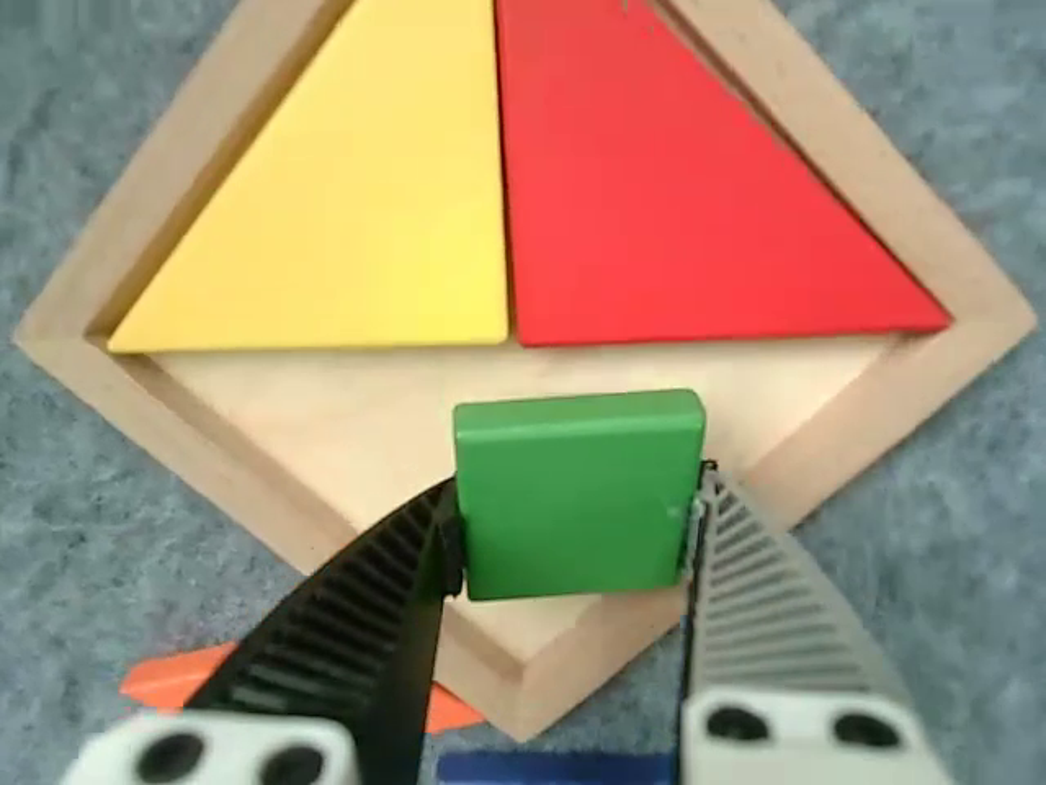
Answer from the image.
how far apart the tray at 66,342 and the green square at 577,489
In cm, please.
Best guess: 9.0 cm.
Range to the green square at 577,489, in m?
Looks like 0.114 m.
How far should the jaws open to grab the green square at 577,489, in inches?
roughly 1.5 in
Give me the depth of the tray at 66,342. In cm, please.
Depth: 12.6 cm.
